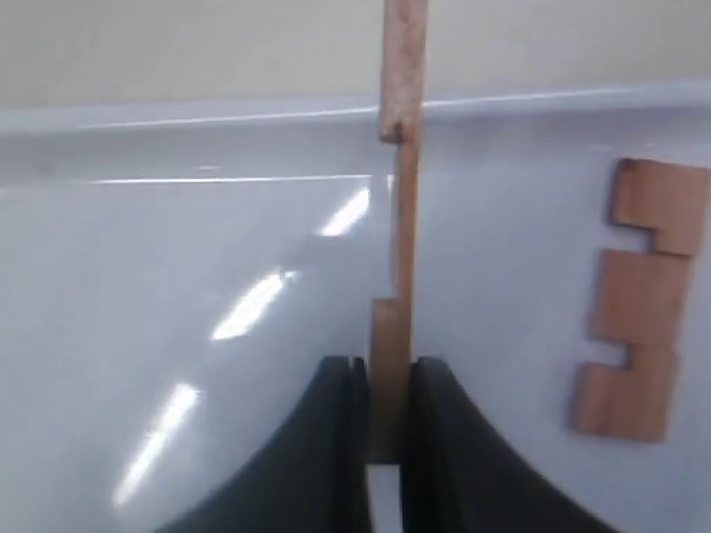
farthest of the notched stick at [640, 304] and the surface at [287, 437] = notched stick at [640, 304]
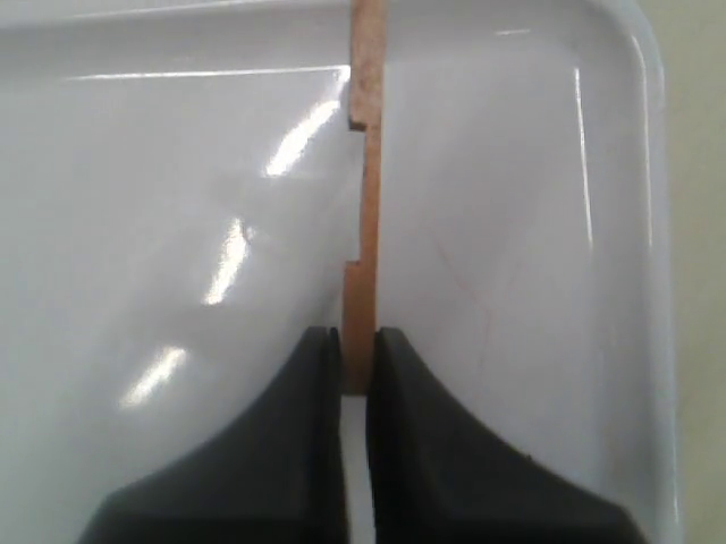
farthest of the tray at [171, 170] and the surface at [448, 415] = tray at [171, 170]
